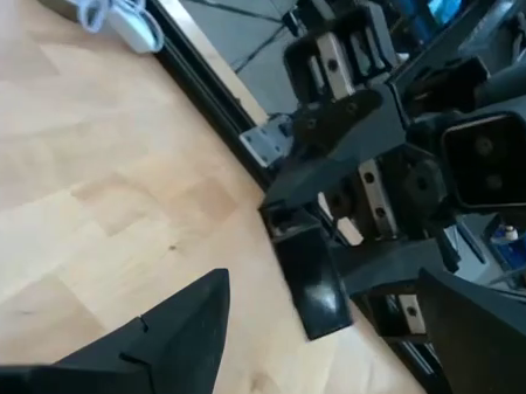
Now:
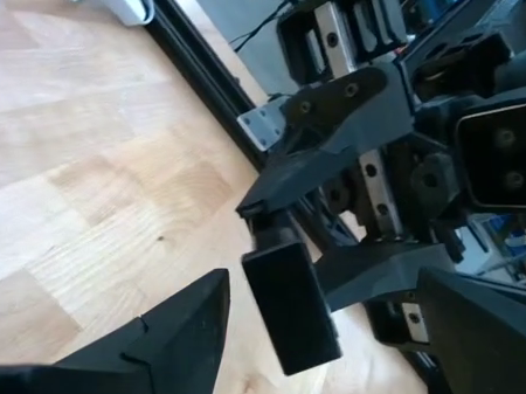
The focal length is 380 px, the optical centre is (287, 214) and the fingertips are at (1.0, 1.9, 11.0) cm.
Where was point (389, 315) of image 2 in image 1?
[389, 310]
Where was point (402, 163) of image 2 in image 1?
[396, 170]
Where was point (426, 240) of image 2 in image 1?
[420, 237]
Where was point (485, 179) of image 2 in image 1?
[469, 182]
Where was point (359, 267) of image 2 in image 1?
[362, 259]
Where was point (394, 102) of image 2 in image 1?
[388, 117]
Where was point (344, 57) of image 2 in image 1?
[343, 81]
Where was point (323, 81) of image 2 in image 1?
[323, 101]
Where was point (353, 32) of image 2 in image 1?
[350, 58]
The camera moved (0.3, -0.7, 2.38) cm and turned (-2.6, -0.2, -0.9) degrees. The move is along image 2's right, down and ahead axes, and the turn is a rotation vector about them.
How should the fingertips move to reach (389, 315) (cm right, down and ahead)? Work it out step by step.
In image 1: (389, 310)
Lens distortion: small
With the camera's turn undone = (389, 310) rotated by (2.6, 0.2, 0.9) degrees = (388, 294)
Shift in y = 294 - 315 = -21 px
Pixels from centre = 294 - 214 = 80 px
Depth = (focal length * move down - pixels from centre * move ahead) / shift = (380 * (-0.7) - 80 * 2.38) / (-21) = (-266 - 190.4) / (-21) = -456.4 / (-21) = 21.7 cm
Right of the camera = (x - centre x) * depth / focal length = (389 - 287) * 21.7 / 380 = 5.8 cm
Down from the camera = (y - centre y) * depth / focal length = (315 - 214) * 21.7 / 380 = 5.8 cm
Offset = (right, down, depth) - fingertips = (5.8, 5.8, 21.7) - (1.0, 1.9, 11.0) = (4.8, 3.9, 10.7) cm
Would the fingertips close on that exact spot? no
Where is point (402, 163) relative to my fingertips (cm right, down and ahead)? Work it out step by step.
In image 1: (396, 170)
Lens distortion: small
With the camera's turn undone = (396, 170) rotated by (2.6, 0.2, 0.9) degrees = (399, 154)
Shift in y = 154 - 163 = -9 px, too small to triangulate
Depth by eye: about 17.7 cm
Right of the camera = (x - centre x) * depth / focal length = (402 - 287) * 17.7 / 380 = 5.4 cm
Down from the camera = (y - centre y) * depth / focal length = (163 - 214) * 17.7 / 380 = -2.4 cm
Offset = (right, down, depth) - fingertips = (5.4, -2.4, 17.7) - (1.0, 1.9, 11.0) = (4.4, -4.3, 6.7) cm
Would the fingertips close on that exact spot? no
